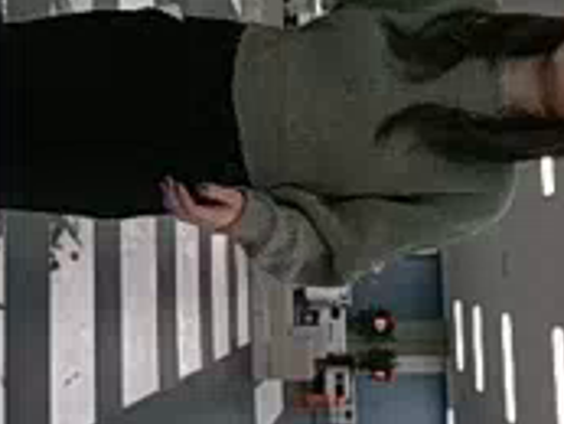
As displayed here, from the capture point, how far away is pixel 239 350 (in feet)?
19.659

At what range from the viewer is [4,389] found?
6.980 feet

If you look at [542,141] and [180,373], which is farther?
[180,373]

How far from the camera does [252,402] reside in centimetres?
649.5

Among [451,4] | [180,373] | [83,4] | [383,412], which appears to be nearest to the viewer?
[451,4]

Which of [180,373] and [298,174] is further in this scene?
[180,373]

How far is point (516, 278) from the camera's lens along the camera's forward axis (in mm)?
8086

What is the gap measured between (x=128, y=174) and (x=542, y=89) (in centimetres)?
61.6

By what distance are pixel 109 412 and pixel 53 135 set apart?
7.155 ft

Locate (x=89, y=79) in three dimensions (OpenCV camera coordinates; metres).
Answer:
(-0.297, -0.203, 1.064)

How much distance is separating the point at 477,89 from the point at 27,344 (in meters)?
1.783

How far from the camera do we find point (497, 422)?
923.6 centimetres

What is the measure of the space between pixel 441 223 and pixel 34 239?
1650 millimetres

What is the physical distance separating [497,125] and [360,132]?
0.649ft

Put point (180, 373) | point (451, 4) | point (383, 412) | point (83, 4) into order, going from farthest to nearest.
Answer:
point (383, 412) → point (180, 373) → point (83, 4) → point (451, 4)

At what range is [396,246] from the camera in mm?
1121

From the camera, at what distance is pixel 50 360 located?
2.444 meters

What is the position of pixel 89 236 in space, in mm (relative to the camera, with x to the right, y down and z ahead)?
(-789, 100, 2831)

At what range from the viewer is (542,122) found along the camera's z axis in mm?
1055

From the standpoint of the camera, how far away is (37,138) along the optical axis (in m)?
1.068

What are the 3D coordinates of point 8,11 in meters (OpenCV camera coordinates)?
(-0.898, -0.657, 2.238)

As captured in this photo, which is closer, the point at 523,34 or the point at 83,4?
the point at 523,34

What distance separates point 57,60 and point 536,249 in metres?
6.685
